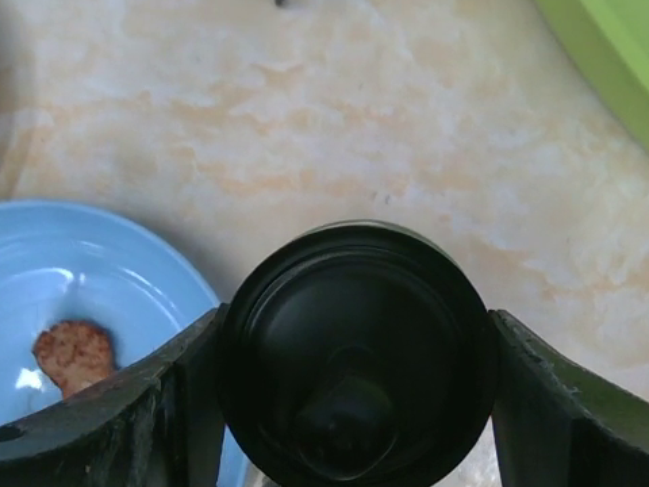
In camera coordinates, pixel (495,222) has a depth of 293 millimetres.
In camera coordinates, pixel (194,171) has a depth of 304 millimetres.
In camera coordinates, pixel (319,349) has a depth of 122 millimetres.
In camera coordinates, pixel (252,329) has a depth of 126 millimetres.
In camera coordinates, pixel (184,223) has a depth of 302 millimetres.
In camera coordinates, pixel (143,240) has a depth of 275 millimetres.
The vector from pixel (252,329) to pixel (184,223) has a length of 186 millimetres.
